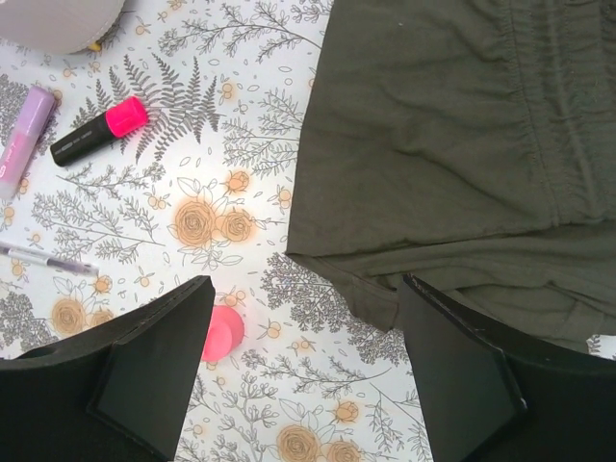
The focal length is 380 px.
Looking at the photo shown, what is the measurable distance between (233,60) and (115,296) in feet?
0.82

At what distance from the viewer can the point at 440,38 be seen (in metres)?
0.27

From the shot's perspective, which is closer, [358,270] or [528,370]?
[528,370]

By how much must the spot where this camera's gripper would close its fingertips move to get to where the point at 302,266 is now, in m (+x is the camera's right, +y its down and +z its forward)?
(-0.003, 0.006, 0.163)

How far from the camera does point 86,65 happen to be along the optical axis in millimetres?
364

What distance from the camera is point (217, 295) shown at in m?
0.34

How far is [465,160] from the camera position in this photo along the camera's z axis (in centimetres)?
26.5

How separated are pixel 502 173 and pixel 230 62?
0.796 feet

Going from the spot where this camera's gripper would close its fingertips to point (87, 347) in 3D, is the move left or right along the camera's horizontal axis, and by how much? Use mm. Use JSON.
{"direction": "left", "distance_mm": 44}

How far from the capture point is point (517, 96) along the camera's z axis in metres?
0.26

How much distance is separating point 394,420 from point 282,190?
0.708 ft

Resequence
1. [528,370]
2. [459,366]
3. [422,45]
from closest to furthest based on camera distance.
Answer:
[528,370] < [459,366] < [422,45]

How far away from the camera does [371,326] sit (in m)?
0.32

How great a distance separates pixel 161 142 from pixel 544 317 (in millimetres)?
348

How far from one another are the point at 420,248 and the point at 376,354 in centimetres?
10.0

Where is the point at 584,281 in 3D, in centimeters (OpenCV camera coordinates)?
(19.2, 3.2, 26.0)

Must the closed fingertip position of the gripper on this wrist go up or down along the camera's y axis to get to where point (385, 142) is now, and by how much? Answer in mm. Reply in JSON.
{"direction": "up", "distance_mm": 89}

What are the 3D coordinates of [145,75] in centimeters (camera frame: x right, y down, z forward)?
(-15.2, -14.9, 35.0)

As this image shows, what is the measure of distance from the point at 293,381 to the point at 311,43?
0.29 metres

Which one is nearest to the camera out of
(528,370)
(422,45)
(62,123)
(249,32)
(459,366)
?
(528,370)

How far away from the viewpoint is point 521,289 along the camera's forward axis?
27.7cm

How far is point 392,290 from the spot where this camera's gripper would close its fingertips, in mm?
157

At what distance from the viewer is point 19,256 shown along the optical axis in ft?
1.26

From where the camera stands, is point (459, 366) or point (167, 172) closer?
point (459, 366)

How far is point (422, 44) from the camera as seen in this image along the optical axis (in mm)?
275

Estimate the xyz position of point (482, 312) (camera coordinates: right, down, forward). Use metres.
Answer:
(0.129, 0.057, 0.277)

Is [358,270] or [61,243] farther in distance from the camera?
[61,243]
